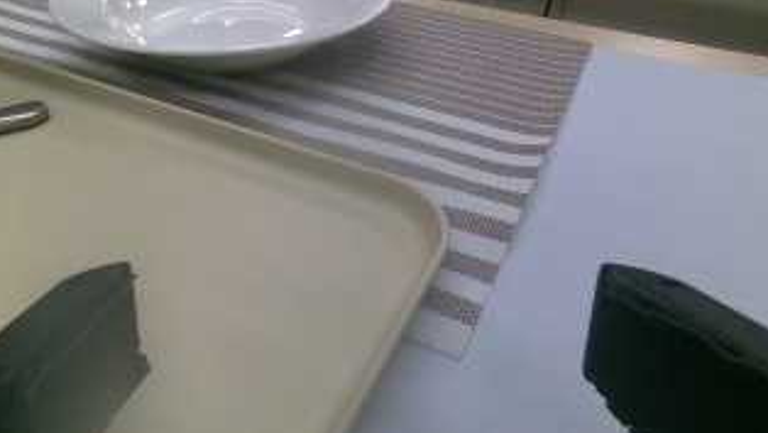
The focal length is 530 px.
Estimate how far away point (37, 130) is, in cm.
26.0
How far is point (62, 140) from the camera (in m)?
0.252
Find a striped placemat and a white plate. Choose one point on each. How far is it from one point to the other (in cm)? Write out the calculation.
Striped placemat: pixel (429, 99), depth ≈ 28.7 cm
White plate: pixel (211, 13), depth ≈ 37.2 cm
Offset across the image ≈ 15.8 cm
Depth offset = 37.2 - 28.7 = 8.5 cm
Straight-line distance = √(offset across the image² + depth offset²) = √(15.8² + 8.5²) = 17.9 cm
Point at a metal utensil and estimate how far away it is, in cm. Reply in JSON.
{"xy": [13, 118], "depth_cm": 25.7}
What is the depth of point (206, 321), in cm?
17.6
